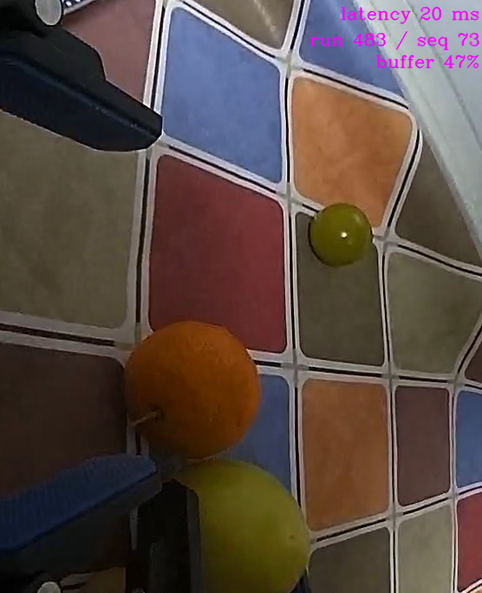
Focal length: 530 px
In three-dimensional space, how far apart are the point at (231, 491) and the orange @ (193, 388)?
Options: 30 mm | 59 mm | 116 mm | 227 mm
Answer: 30 mm
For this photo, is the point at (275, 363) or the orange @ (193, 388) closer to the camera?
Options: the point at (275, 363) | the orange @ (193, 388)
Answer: the orange @ (193, 388)
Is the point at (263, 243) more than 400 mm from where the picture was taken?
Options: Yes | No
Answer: No
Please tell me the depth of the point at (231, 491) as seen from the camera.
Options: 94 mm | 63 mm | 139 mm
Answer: 139 mm
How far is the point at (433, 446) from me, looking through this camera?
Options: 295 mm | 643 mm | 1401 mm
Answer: 295 mm
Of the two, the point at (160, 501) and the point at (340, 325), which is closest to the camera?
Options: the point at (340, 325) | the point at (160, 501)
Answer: the point at (160, 501)
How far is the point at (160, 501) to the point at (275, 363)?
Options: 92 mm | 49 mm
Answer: 92 mm
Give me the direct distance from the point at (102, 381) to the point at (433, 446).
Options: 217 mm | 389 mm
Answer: 217 mm
